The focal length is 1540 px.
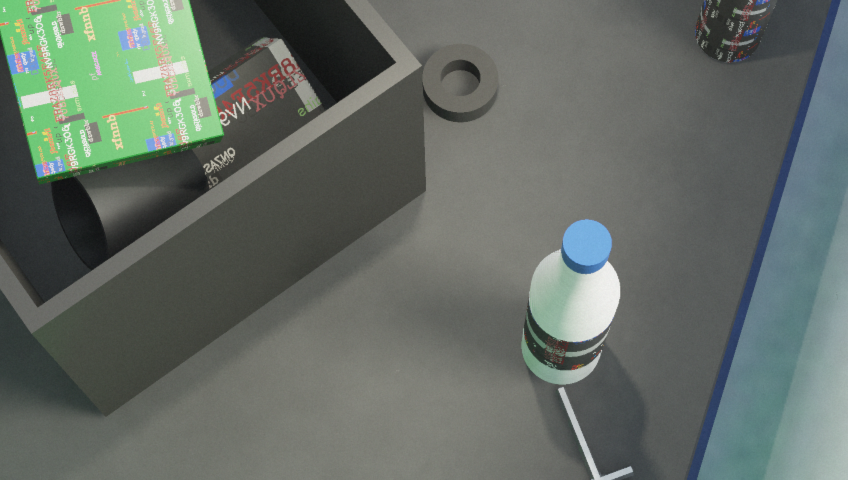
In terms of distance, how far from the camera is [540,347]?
1092 mm

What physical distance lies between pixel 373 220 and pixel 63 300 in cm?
30.2

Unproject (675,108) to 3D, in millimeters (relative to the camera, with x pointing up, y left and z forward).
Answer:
(105, -201, 1234)

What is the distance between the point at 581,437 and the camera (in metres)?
1.137

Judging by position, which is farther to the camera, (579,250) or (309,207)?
(309,207)

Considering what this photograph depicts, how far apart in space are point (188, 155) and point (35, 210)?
0.185 meters

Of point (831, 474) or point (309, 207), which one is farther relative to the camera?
point (309, 207)

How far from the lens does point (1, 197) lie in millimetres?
1213

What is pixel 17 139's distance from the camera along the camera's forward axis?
1.229m

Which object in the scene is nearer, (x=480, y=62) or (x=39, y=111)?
(x=39, y=111)

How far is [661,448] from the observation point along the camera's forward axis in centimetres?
114.1

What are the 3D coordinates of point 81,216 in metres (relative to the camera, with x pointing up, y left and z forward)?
(0.017, 0.245, 1.106)

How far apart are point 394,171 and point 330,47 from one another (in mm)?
104

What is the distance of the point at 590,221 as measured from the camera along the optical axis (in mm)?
956

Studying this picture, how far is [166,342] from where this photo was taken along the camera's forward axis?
111.1 cm

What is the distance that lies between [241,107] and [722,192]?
1.244 ft

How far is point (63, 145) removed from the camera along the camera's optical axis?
1.012 metres
